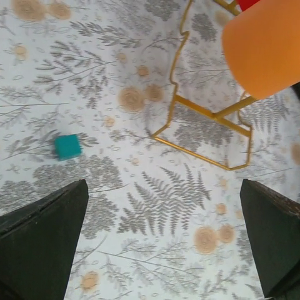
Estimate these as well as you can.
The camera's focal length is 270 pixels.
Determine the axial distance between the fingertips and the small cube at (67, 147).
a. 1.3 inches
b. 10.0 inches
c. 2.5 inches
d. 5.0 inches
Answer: d
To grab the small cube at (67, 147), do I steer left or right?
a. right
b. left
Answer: b
